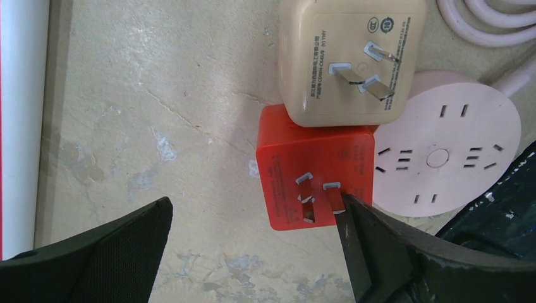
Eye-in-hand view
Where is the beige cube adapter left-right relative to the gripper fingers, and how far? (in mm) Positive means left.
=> -40
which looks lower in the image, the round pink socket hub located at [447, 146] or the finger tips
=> the finger tips
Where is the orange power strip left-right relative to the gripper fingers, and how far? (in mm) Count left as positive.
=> -30
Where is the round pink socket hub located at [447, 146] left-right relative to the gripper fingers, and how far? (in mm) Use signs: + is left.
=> -119
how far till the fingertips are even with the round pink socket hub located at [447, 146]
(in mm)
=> 36
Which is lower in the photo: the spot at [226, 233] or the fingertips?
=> the spot at [226, 233]
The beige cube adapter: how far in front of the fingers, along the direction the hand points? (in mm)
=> 26
